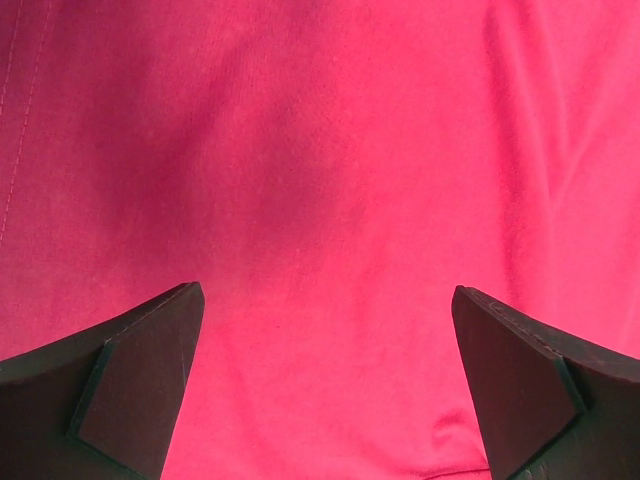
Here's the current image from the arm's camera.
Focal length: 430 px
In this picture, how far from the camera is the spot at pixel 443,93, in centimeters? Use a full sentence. The spot at pixel 443,93 sits 20.1 centimeters from the camera.
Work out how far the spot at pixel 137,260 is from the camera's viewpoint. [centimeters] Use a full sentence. The distance from the camera to the spot at pixel 137,260 is 16.5 centimeters.
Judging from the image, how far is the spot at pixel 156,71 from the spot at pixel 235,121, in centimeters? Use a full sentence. The segment joining the spot at pixel 156,71 and the spot at pixel 235,121 has a length of 3.2 centimeters.
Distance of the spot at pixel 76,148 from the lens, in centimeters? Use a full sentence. In this image, the depth of the spot at pixel 76,148 is roughly 14.8 centimeters.
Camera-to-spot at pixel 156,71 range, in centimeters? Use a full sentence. The z-distance from the camera to the spot at pixel 156,71 is 15.1 centimeters.
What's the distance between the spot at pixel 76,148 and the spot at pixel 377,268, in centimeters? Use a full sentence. The distance separating the spot at pixel 76,148 and the spot at pixel 377,268 is roughly 13.6 centimeters.
